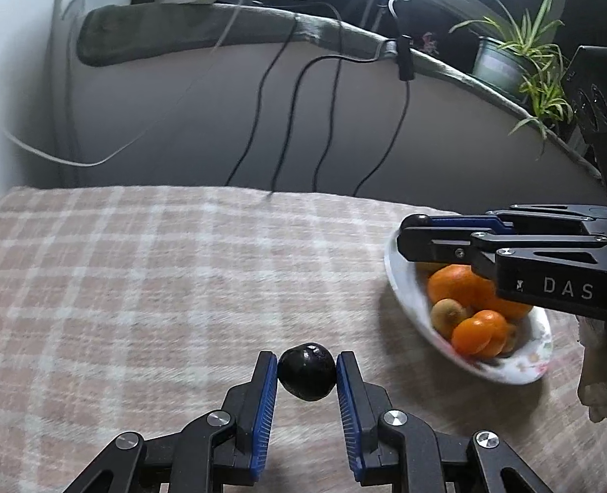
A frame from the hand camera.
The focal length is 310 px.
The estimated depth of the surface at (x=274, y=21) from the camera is thirty-one centimetres.
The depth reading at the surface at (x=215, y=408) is fourteen centimetres.
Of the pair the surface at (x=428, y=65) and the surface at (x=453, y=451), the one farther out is the surface at (x=428, y=65).
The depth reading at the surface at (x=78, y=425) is eleven centimetres.
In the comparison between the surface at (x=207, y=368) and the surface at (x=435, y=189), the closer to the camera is the surface at (x=207, y=368).
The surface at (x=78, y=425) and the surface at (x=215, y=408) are eight centimetres apart.
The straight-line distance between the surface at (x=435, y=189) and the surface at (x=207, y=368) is fifty-one centimetres.
